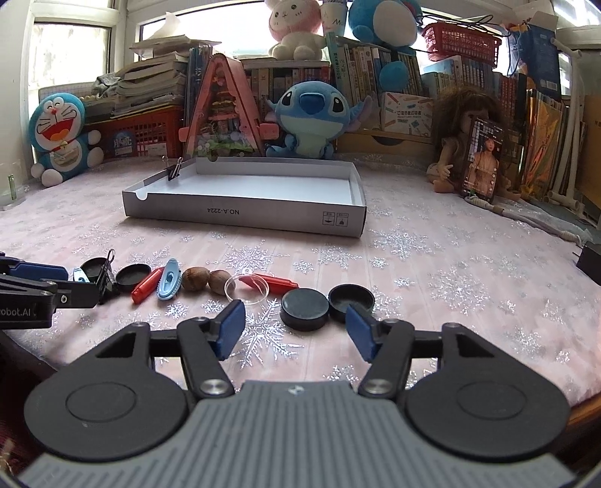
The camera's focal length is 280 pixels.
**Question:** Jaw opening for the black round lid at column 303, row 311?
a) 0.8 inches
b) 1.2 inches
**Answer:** b

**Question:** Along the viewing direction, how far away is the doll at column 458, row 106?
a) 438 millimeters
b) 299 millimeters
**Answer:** a

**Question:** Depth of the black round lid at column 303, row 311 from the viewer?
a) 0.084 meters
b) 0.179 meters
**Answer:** b

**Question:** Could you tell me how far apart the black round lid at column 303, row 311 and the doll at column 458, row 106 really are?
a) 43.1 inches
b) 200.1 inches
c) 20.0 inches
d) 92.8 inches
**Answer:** c

